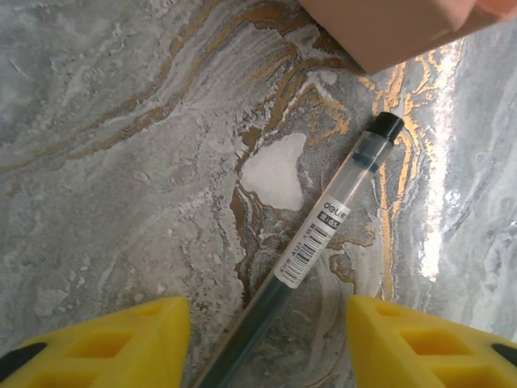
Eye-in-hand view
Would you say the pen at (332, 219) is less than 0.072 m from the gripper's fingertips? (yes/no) yes
